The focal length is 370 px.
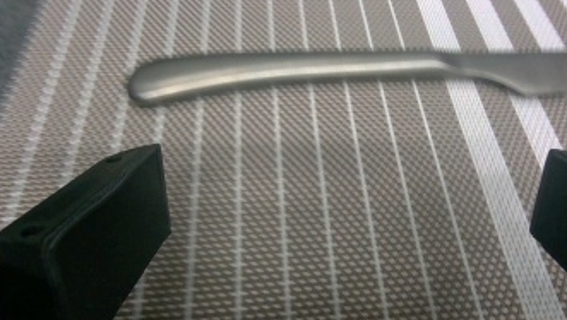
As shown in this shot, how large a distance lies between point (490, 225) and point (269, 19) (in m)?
0.110

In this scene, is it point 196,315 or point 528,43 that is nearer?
point 196,315

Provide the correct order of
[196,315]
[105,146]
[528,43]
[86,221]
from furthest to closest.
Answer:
1. [528,43]
2. [105,146]
3. [196,315]
4. [86,221]

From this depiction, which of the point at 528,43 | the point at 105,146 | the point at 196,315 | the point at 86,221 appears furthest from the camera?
the point at 528,43

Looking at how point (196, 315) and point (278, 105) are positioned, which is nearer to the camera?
point (196, 315)

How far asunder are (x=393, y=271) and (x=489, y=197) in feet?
0.132

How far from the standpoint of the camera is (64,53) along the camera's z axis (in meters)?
0.141

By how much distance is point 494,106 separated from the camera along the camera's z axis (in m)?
0.128

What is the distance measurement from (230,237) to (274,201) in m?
0.016

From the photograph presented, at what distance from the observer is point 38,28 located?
5.80 inches

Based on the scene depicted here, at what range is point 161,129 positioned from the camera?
4.94 inches

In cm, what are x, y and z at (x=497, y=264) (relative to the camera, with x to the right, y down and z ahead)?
(6.1, 3.0, 10.2)

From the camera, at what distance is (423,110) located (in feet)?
0.419

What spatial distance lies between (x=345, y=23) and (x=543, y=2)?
93mm

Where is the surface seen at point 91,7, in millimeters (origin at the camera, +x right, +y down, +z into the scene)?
(-76, -61, 153)

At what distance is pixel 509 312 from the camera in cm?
9.7

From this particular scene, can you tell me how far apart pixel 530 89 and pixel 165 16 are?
0.474 feet

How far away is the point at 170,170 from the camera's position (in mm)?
118

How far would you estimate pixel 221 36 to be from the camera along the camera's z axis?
14.5 cm

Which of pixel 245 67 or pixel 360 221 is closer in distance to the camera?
pixel 360 221

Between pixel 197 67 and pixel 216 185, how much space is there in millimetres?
48

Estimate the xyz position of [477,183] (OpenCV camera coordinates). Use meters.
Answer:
(0.062, 0.008, 0.114)

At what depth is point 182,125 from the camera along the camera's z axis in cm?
12.6
